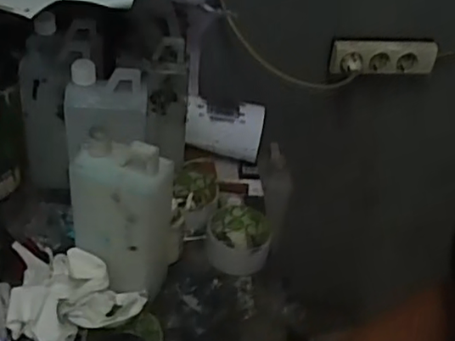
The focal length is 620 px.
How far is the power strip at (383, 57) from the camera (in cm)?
108.8
